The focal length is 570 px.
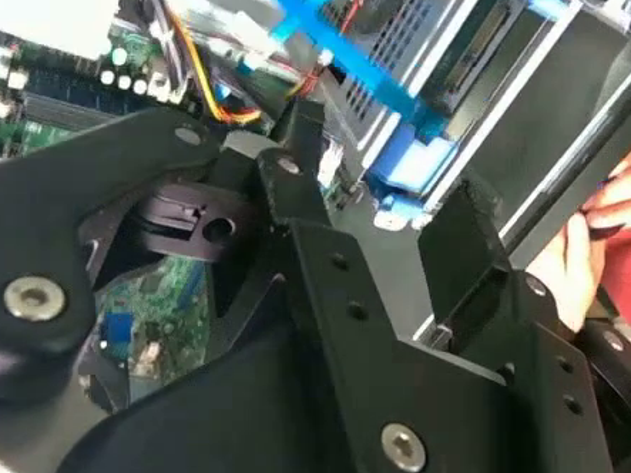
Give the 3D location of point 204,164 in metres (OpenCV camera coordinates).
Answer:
(-0.020, -0.013, 0.103)

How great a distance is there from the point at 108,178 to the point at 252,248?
0.032m

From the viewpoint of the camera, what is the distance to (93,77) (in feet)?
0.996

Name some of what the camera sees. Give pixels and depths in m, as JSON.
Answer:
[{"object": "disk", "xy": [496, 54], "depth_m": 0.217}]

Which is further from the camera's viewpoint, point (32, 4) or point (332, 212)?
point (332, 212)

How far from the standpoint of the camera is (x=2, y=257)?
0.220 feet

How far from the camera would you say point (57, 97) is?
29.2 cm

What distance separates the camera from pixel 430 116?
0.740 ft

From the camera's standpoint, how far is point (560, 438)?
0.075 meters

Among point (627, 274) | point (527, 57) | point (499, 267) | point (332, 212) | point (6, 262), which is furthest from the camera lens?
point (627, 274)

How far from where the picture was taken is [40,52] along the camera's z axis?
0.294 m

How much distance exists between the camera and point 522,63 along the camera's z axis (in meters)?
0.225

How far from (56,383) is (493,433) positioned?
5.6cm

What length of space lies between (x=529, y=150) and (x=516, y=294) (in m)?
0.181

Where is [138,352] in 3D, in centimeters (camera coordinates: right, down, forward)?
(-13.5, 8.9, 44.7)

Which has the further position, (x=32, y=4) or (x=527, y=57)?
(x=527, y=57)

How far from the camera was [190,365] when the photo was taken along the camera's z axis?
1.501ft

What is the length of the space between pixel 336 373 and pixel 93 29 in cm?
13.5
